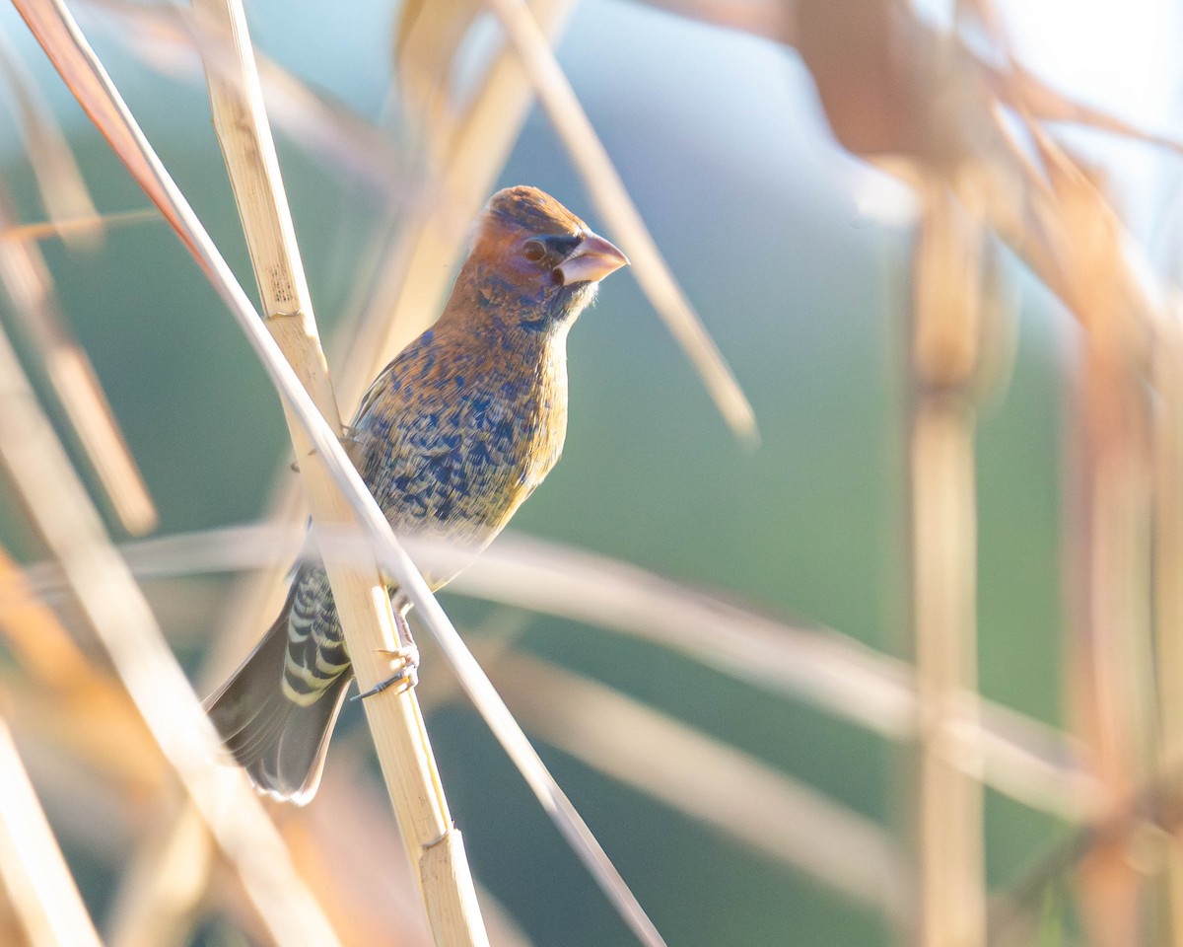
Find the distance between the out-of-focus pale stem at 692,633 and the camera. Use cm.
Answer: 32.1 centimetres.
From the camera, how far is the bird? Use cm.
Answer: 44.1 centimetres.
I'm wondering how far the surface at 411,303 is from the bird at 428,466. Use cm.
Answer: 9.4 centimetres.
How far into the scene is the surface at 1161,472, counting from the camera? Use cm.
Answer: 32.9 centimetres.
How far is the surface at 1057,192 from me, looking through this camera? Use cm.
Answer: 32.3 centimetres.
